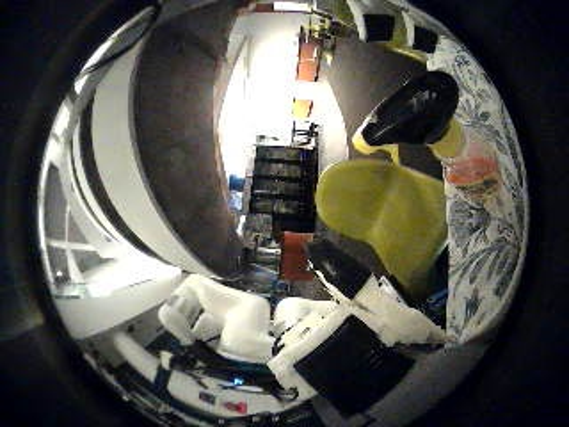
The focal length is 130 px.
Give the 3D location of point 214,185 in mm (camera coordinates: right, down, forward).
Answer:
(-1404, -499, 2515)

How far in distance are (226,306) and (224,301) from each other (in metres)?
0.013

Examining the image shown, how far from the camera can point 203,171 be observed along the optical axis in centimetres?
208.4

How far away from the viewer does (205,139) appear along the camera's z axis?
1.887m

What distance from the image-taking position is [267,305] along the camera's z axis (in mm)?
292

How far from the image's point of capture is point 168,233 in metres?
1.488

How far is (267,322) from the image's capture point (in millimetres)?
245

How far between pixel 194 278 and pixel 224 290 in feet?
0.322

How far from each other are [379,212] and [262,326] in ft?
2.497

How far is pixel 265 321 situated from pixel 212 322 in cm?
11.9

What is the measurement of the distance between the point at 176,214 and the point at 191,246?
2.251ft

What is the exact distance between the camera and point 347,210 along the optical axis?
2.313 ft

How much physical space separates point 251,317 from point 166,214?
6.152 ft

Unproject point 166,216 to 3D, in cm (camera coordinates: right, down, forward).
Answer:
(-153.4, 7.3, 139.9)

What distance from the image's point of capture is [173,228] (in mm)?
1550

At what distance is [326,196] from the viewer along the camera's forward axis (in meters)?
0.719

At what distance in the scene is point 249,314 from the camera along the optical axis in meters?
0.241

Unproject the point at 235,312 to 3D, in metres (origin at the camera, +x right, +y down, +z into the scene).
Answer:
(-0.106, 0.224, 0.242)
